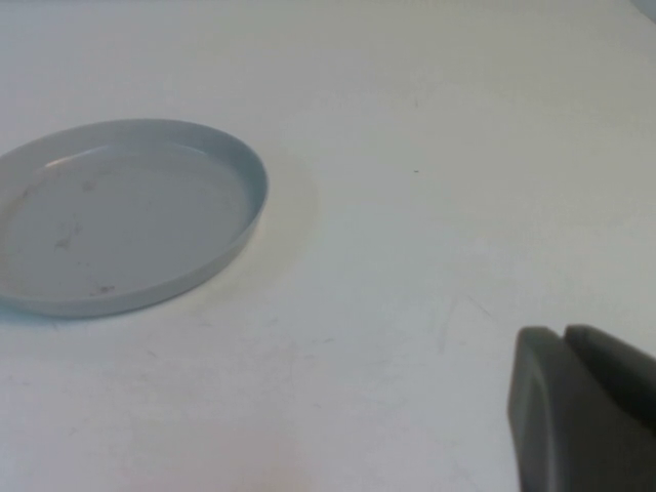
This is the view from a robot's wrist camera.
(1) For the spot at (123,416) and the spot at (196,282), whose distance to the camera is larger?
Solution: the spot at (196,282)
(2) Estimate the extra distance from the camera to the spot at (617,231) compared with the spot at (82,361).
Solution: 3.4 inches
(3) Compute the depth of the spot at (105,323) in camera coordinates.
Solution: 13.5 inches
